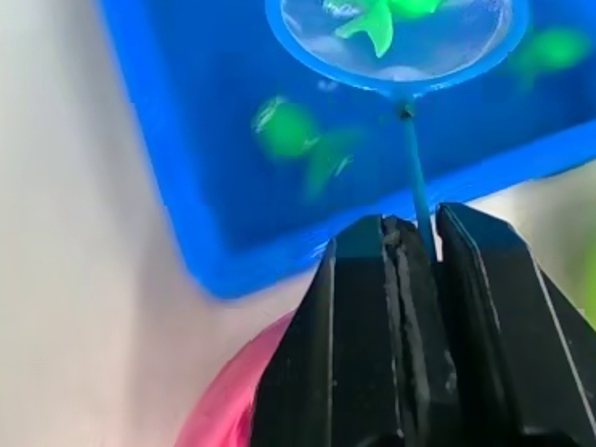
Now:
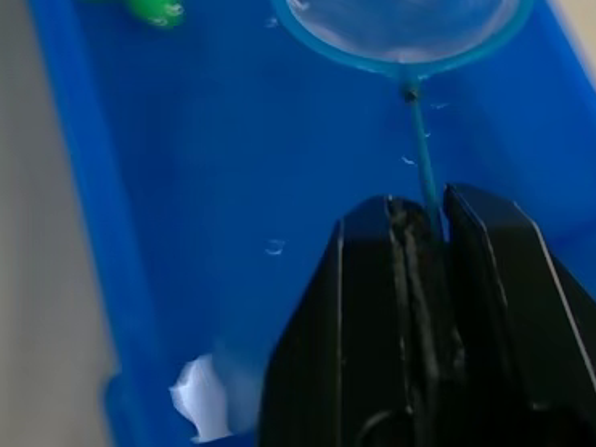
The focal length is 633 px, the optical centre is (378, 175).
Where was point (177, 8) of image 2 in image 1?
moved
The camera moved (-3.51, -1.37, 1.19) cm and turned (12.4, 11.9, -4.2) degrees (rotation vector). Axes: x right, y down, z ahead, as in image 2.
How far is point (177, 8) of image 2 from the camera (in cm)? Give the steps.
In image 1: it moved, so can't triangulate
Estimated depth ≈ 24.0 cm
